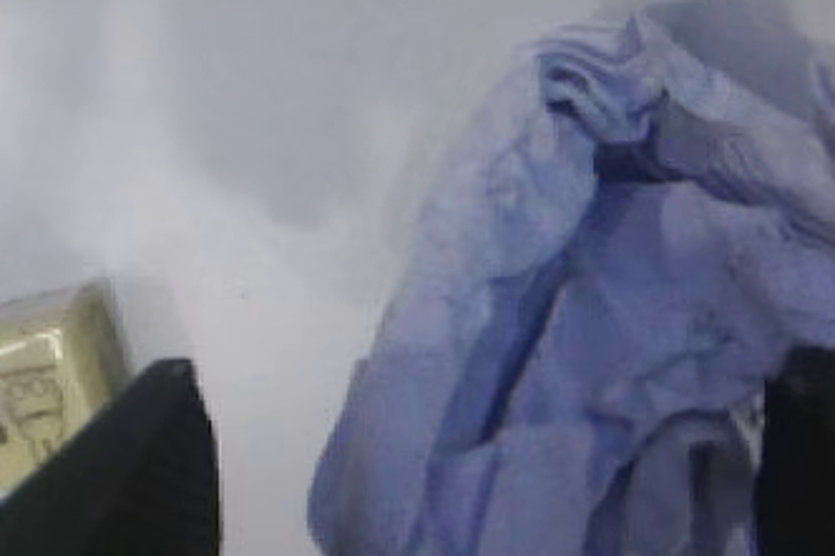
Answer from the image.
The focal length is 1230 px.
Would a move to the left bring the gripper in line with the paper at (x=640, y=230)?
nope
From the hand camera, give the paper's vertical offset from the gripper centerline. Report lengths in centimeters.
up by 1.4
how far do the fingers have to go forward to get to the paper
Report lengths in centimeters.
0.7
